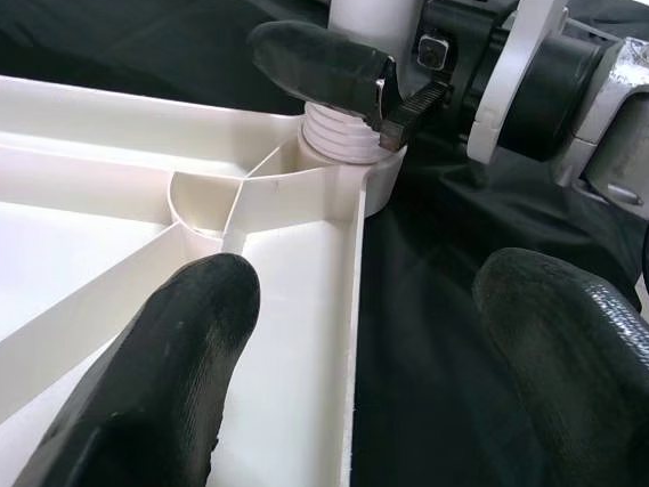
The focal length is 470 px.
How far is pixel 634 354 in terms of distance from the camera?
0.202 feet

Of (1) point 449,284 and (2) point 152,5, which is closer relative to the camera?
(1) point 449,284

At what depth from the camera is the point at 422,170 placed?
0.26m

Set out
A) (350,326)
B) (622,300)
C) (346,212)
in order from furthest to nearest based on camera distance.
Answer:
(346,212) → (350,326) → (622,300)

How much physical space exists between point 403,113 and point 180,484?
0.14 meters

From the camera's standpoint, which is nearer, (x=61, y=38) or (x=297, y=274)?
(x=297, y=274)

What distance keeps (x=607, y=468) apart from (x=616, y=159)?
0.430 ft

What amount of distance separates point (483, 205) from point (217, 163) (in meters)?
0.14

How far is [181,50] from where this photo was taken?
0.29 metres

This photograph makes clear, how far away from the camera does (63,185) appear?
0.20 m

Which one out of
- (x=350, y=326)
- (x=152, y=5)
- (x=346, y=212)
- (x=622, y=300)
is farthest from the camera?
(x=152, y=5)

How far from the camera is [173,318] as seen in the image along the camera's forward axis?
0.07 m

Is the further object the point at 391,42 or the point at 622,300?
the point at 391,42

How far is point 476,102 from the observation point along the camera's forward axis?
6.93 inches

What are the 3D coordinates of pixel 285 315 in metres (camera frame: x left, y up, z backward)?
(0.015, -0.029, -0.186)

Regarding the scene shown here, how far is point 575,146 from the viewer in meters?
0.17

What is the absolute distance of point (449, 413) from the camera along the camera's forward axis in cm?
17.6

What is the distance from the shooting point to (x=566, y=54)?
0.16m

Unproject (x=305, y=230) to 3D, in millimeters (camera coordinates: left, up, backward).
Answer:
(9, 6, -216)

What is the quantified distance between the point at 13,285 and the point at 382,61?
16.2cm

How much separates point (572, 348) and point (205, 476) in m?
0.06

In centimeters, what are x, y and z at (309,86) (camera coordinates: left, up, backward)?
(0.6, 5.9, -17.5)

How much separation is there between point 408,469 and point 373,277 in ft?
0.26
